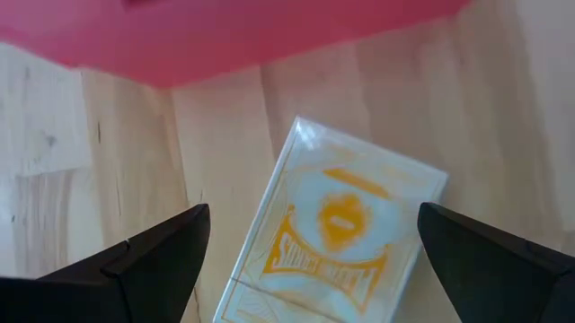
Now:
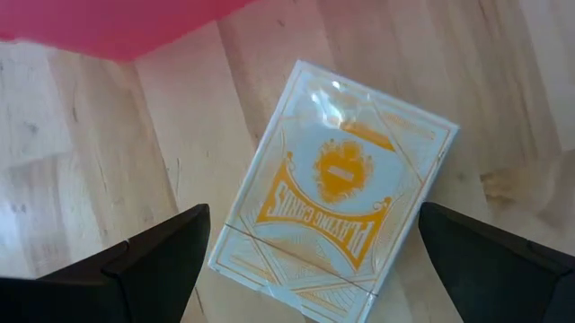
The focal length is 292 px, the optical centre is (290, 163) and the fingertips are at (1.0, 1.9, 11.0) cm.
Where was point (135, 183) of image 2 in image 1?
[152, 211]
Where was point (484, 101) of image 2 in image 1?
[496, 174]
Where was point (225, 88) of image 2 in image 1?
[258, 129]
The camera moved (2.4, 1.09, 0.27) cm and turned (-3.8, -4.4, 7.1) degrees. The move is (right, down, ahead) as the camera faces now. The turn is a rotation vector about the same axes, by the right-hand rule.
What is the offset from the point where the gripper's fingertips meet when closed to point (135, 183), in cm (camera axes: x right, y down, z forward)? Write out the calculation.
Same point in image 1: (152, 211)
Lens distortion: small
With the camera's turn undone = (152, 211) rotated by (3.8, 4.4, -7.1) degrees = (185, 205)
Parallax in x = 185 - 135 = 50 px
Pixels from centre = 185 - 290 = -105 px
Depth = (focal length * move right - pixels from centre * move ahead) / parallax = (292 * 2.4 - (-105) * 0.27) / 50 = (700.8 - (-28.35)) / 50 = 729.15 / 50 = 14.6 cm
Right of the camera = (x - centre x) * depth / focal length = (135 - 290) * 14.6 / 292 = -7.8 cm
Down from the camera = (y - centre y) * depth / focal length = (183 - 163) * 14.6 / 292 = 1.0 cm
Offset = (right, down, depth) - fingertips = (-7.8, 1.0, 14.6) - (1.0, 1.9, 11.0) = (-8.8, -0.9, 3.6) cm
Between the fingers? no
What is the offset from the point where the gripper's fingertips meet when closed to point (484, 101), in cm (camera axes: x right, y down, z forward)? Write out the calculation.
Same point in image 1: (496, 174)
Lens distortion: small
With the camera's turn undone = (496, 174) rotated by (3.8, 4.4, -7.1) degrees = (531, 126)
Parallax in x = 531 - 484 = 47 px
Pixels from centre = 531 - 290 = 241 px
Depth = (focal length * move right - pixels from centre * move ahead) / parallax = (292 * 2.4 - 241 * 0.27) / 47 = (700.8 - 65.07) / 47 = 635.73 / 47 = 13.5 cm
Right of the camera = (x - centre x) * depth / focal length = (484 - 290) * 13.5 / 292 = 9.0 cm
Down from the camera = (y - centre y) * depth / focal length = (101 - 163) * 13.5 / 292 = -2.9 cm
Offset = (right, down, depth) - fingertips = (9.0, -2.9, 13.5) - (1.0, 1.9, 11.0) = (8.0, -4.8, 2.5) cm
Between the fingers? no
